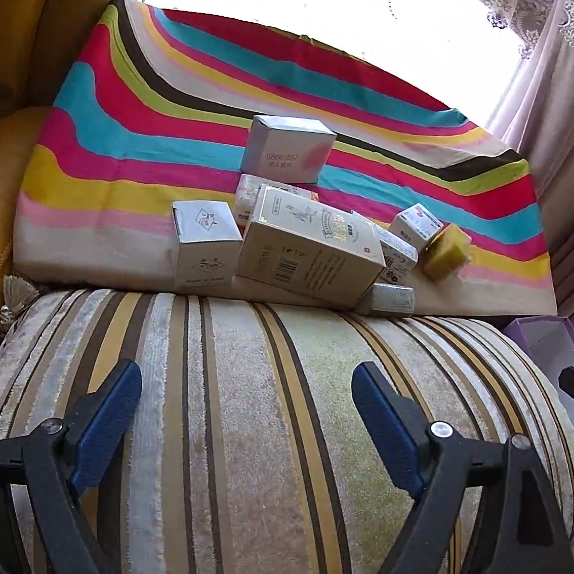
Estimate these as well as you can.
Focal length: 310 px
[request] In an upside-down mirrored copy of this picture, flipped only top to bottom, which half holds the yellow sponge: left or right?
[reply] right
[request] Suppose the image is mirrored across its horizontal midline. Is the yellow sponge then right or left of centre?
[reply] right
